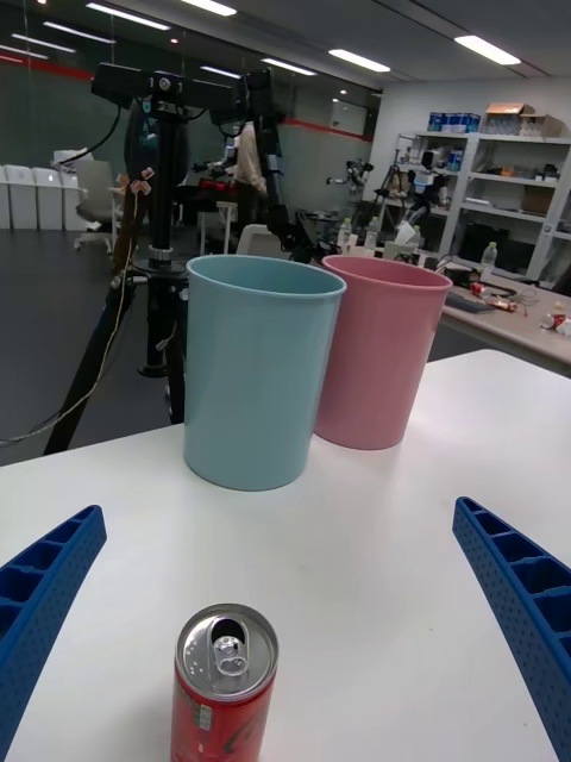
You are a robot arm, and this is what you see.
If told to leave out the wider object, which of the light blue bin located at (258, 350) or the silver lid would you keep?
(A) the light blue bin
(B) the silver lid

B

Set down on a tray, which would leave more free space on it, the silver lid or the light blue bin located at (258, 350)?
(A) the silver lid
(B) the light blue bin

A

